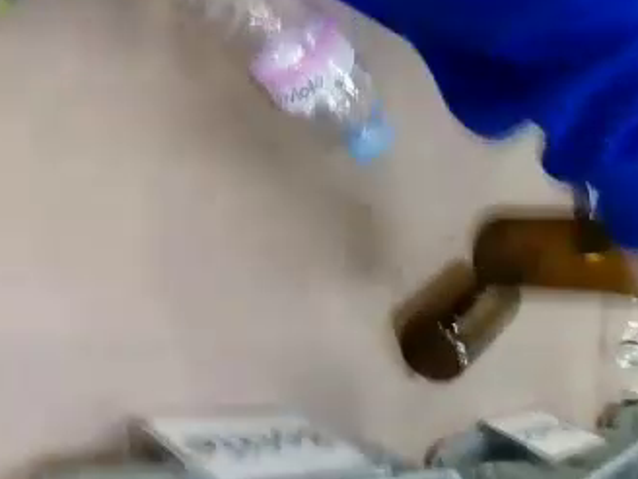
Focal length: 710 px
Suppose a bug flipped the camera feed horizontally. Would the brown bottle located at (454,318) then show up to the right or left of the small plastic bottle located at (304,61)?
left
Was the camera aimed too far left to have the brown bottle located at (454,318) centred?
yes
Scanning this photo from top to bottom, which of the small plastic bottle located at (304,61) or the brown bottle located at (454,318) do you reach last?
the brown bottle
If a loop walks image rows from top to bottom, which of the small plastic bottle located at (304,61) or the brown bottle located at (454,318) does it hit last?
the brown bottle
